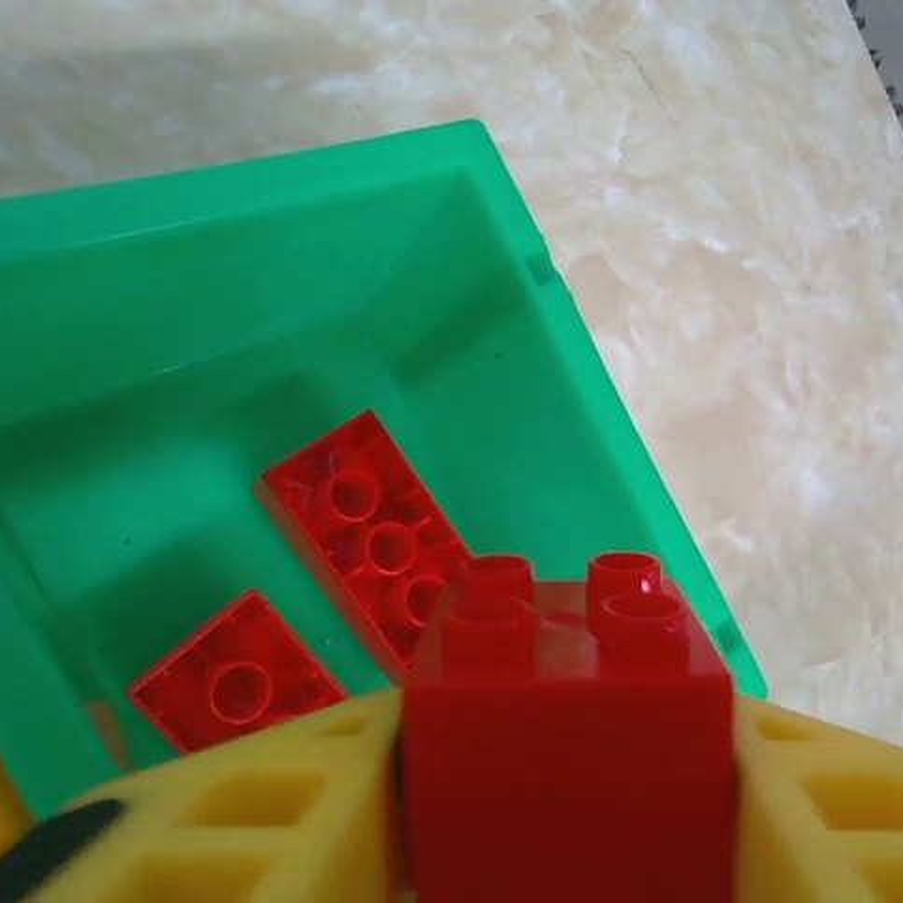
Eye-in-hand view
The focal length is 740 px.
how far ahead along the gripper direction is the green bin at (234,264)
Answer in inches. Roughly 3.0in
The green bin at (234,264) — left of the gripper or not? Yes
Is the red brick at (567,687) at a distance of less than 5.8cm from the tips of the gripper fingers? Yes
